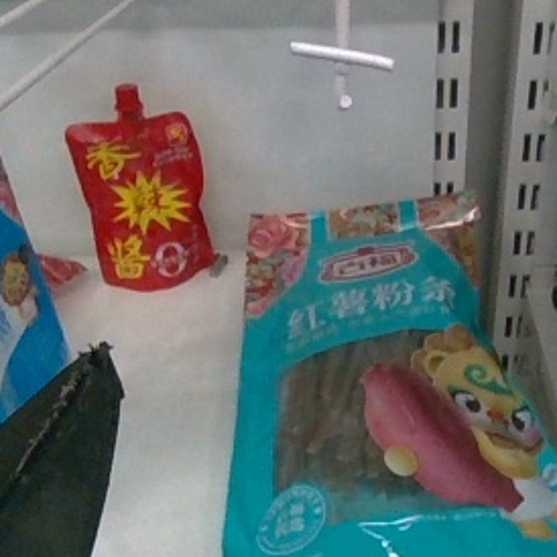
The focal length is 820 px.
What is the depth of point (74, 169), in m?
0.688
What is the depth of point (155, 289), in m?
0.688
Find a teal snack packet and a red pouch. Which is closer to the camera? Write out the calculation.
Teal snack packet: at (387, 423), depth: about 48.4 cm
Red pouch: at (143, 202), depth: about 65.4 cm
Compare the depths: 48.4 < 65.4
Closer: teal snack packet
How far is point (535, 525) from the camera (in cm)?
43.8
